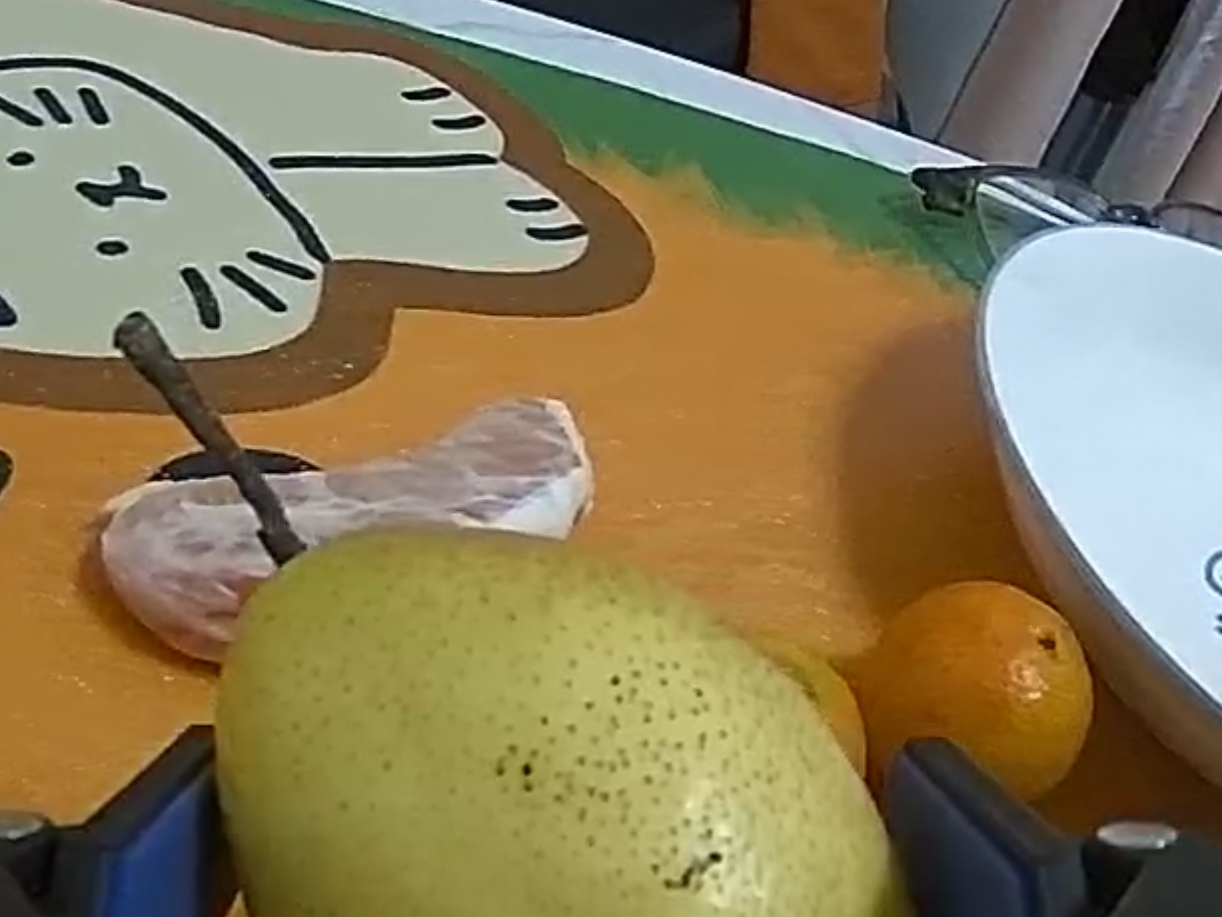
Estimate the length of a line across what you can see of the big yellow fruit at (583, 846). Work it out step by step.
Real size ≈ 5.6 cm
Opposite edges: (232, 846), (887, 846)
Size in the image = 887 − 232 = 655 px
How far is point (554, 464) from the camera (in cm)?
26.3
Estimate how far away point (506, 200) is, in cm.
36.3
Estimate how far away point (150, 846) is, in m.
0.114
